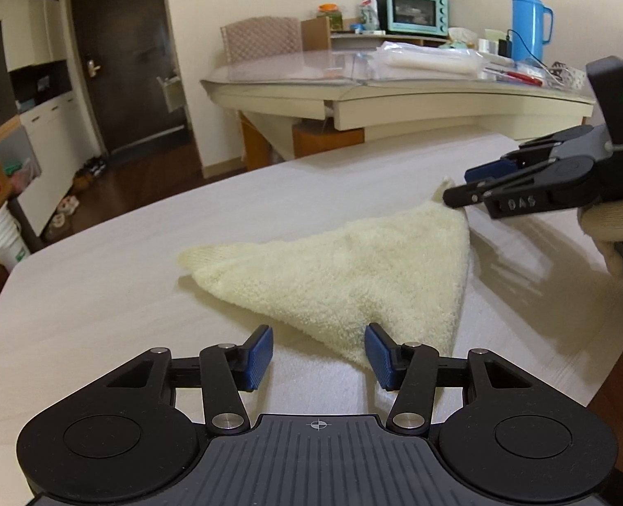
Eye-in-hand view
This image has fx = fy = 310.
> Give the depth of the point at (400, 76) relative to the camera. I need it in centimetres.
about 37.5 cm
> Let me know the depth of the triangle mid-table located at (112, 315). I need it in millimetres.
about 203 mm
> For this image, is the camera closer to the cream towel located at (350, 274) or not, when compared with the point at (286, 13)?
yes
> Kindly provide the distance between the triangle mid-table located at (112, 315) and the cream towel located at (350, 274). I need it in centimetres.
about 18.6 cm
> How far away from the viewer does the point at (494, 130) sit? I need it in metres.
about 0.479 m
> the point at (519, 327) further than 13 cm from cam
yes
